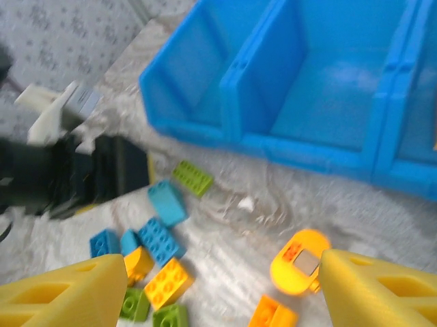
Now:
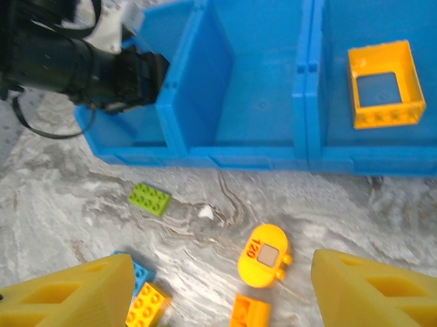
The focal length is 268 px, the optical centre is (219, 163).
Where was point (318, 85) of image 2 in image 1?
[410, 88]
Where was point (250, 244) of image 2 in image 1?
[289, 246]
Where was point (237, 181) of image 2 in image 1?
[286, 179]
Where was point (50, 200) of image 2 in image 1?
hidden
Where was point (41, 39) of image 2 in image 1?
moved
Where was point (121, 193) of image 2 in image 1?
[165, 166]
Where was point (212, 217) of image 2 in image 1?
[251, 210]
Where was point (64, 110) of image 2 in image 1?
[129, 78]
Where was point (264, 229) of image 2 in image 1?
[307, 234]
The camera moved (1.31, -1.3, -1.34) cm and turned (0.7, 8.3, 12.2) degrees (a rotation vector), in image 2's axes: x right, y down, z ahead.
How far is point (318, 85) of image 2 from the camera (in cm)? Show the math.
In image 1: (410, 88)
Lens distortion: small
With the camera's turn undone = (410, 88) rotated by (-0.7, -8.3, -12.2) degrees = (339, 66)
Parallax in x = 339 - 318 = 21 px
Pixels from centre = 339 - 219 = 120 px
Depth = (focal length × move right - pixels from centre × move ahead) / parallax = (268 × 1.31 - 120 × (-1.34)) / 21 = (351.08 - (-160.8)) / 21 = 511.88 / 21 = 24.4 cm
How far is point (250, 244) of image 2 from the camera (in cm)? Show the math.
In image 1: (289, 246)
Lens distortion: small
With the camera's turn undone = (289, 246) rotated by (-0.7, -8.3, -12.2) degrees = (265, 235)
Parallax in x = 265 - 250 = 15 px
Pixels from centre = 265 - 219 = 46 px
Depth = (focal length × move right - pixels from centre × move ahead) / parallax = (268 × 1.31 - 46 × (-1.34)) / 15 = (351.08 - (-61.64)) / 15 = 412.72 / 15 = 27.5 cm
